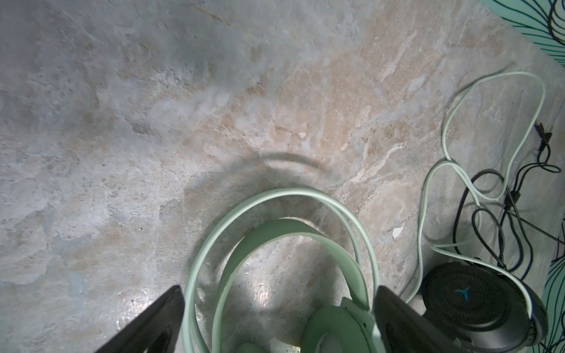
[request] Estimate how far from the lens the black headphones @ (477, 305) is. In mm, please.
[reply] 249
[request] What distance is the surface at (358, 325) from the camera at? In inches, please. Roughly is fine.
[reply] 7
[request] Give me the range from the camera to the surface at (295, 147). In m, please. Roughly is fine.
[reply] 0.20
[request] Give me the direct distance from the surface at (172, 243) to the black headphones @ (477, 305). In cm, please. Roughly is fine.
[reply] 36
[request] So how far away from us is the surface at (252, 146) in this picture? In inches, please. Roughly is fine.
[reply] 7
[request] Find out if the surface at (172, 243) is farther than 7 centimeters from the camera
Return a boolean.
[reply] true
